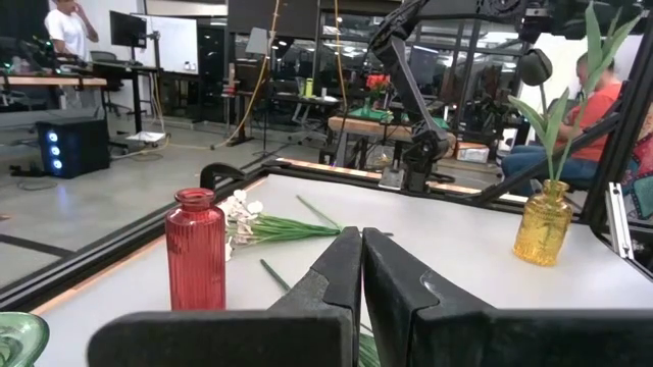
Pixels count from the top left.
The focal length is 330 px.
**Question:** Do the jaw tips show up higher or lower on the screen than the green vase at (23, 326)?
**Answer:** higher

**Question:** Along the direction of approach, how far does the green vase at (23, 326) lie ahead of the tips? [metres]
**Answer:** 0.013

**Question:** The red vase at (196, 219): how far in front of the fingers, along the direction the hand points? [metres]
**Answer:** 0.163

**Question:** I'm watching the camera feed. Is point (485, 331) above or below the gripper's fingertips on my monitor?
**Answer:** below

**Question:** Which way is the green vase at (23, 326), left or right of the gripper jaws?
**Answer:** left

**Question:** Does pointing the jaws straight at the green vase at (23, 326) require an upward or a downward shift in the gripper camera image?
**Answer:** down

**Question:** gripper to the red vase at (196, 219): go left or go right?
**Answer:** left

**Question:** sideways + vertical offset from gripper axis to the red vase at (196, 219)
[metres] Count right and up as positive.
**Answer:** -0.127, -0.069

